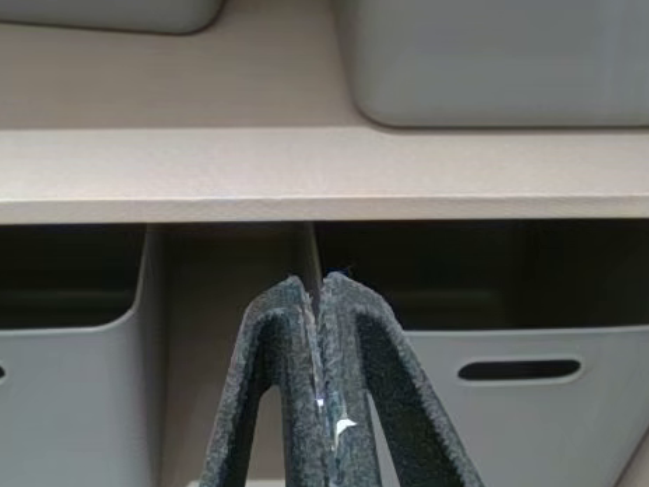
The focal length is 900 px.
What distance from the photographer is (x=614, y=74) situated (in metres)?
0.514

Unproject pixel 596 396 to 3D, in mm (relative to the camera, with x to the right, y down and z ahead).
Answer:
(186, 107, 637)

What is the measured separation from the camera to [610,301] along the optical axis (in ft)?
2.382

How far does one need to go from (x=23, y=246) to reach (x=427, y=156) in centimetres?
46.9

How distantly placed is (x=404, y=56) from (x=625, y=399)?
12.01 inches

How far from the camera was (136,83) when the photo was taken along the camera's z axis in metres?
0.557

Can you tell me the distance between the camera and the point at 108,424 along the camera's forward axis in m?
0.613

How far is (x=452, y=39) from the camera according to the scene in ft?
1.611

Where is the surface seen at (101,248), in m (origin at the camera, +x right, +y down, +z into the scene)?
(-0.212, 0.005, 0.846)

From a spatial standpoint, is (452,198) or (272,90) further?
(272,90)

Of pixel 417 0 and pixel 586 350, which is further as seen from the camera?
pixel 586 350

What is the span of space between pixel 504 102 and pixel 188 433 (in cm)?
42.9

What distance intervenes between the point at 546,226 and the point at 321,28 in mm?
341

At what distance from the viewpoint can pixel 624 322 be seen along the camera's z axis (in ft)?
2.313

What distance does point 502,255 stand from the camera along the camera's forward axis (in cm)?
88.8

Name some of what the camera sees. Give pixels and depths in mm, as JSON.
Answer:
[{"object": "beige shelf", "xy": [140, 168], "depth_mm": 495}]

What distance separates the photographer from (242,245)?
95.4 cm

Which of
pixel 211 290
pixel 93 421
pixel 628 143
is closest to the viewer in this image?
pixel 628 143
